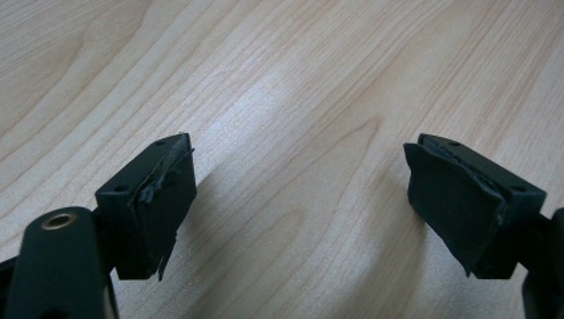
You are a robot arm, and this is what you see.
Let me know whether the table near x=280, y=85 is farther from the camera than 80 millimetres. True or false?
true
Tell me if the point at x=164, y=302 is farther away than the point at x=438, y=67. True or false?
false
Any idea how far the point at x=302, y=173 is from the table near x=280, y=85? A rough figure will do. Use a full sentence.
The straight-line distance between the point at x=302, y=173 and the table near x=280, y=85 is 41 millimetres.
The point at x=154, y=261 — depth? A rough figure will do. Use a full sentence.
The range from the camera to the point at x=154, y=261 is 69 millimetres.
Depth of the point at x=117, y=259 from the viewer? A rough figure will do. Use a full sentence.
The point at x=117, y=259 is at a depth of 66 millimetres.
I'd like the distance from the camera to the point at x=394, y=118. A rough figure will do. Use a full sentence.
Along the camera's viewing axis, the point at x=394, y=118 is 115 millimetres out.
The point at x=342, y=238 to the point at x=164, y=302, how far? A rough figure will do. Reply in plain English.
Straight-line distance, the point at x=342, y=238 to the point at x=164, y=302: 59 millimetres.
